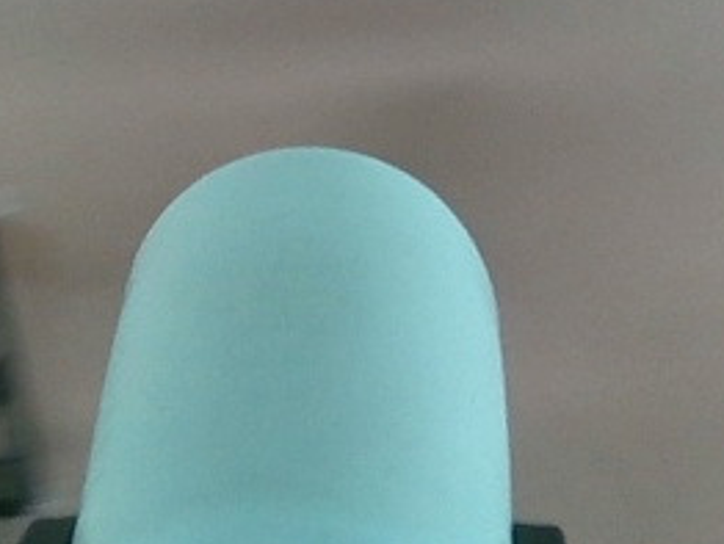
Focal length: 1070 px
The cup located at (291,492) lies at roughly 127 mm from the camera.
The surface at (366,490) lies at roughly 129 mm from the camera.
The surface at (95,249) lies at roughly 425 mm from the camera.
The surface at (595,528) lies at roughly 470 mm from the camera.
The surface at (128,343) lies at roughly 166 mm from the camera.
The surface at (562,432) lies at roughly 452 mm from the camera.
